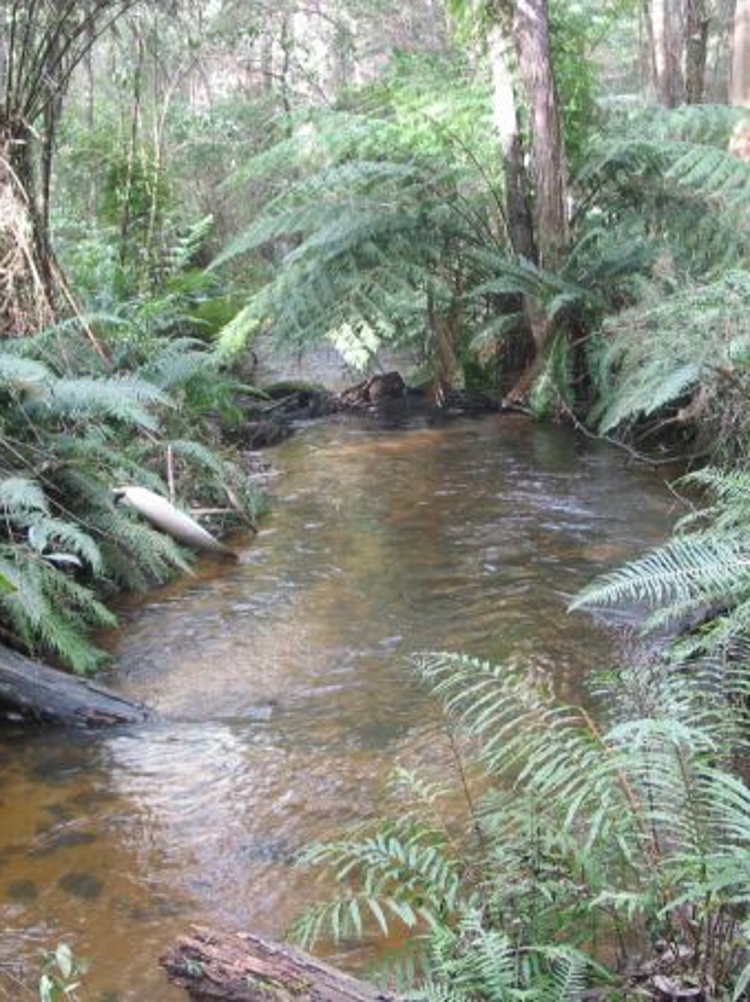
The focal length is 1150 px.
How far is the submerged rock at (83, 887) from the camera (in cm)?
289.8
